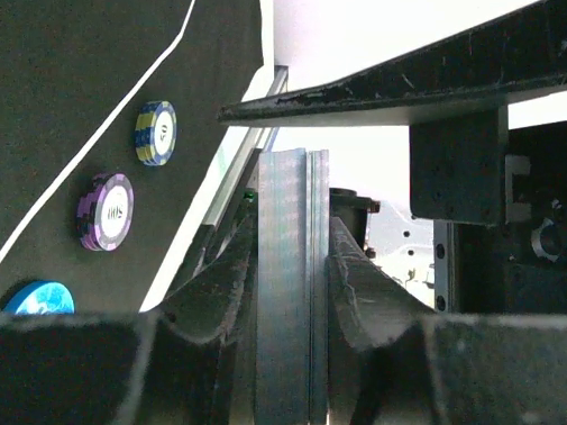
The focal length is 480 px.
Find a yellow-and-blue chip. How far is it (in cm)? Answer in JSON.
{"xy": [156, 130], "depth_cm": 29.3}
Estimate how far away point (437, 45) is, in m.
0.14
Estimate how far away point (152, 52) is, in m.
0.30
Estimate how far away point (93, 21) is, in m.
0.23
